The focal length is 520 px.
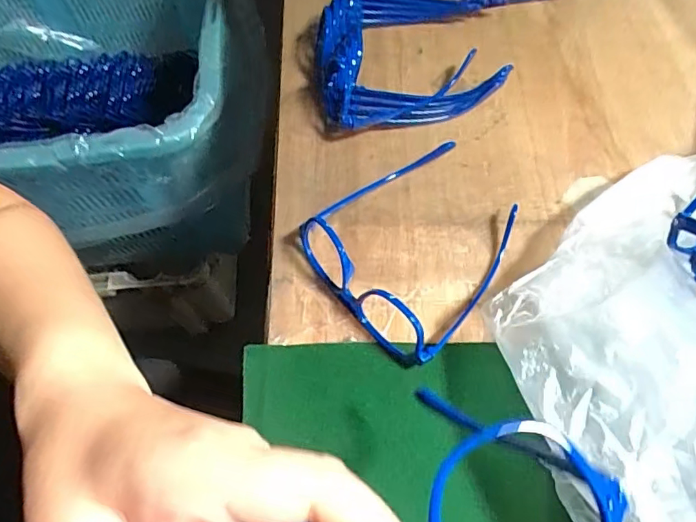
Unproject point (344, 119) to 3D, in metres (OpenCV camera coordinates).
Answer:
(-0.003, -0.110, 0.403)

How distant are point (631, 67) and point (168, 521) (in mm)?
481

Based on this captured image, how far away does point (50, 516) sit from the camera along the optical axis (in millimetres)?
144

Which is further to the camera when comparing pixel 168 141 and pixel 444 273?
pixel 168 141

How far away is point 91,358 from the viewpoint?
0.645 ft

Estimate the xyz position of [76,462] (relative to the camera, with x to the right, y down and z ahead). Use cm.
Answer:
(-7.7, 5.7, 14.9)

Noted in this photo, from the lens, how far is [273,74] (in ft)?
2.364

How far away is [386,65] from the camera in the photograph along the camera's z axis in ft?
1.458

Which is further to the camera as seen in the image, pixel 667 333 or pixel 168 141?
pixel 168 141

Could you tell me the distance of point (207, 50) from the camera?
607 millimetres

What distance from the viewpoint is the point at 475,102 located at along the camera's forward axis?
0.418m

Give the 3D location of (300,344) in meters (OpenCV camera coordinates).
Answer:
(-0.031, 0.054, 0.335)

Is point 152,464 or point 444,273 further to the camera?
point 444,273

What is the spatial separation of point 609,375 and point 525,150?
0.664 ft

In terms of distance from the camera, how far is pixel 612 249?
1.011ft

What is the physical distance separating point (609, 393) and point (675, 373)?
0.032 m

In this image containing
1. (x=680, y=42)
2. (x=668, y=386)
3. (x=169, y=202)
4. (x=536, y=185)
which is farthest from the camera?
(x=169, y=202)

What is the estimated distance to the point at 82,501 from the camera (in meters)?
0.142

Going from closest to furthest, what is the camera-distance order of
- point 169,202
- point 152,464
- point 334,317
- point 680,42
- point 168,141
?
point 152,464, point 334,317, point 680,42, point 168,141, point 169,202

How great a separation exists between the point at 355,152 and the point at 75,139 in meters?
0.331

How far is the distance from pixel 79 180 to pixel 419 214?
1.356ft

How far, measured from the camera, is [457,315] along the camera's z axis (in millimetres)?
338

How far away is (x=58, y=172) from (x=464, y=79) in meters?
0.439
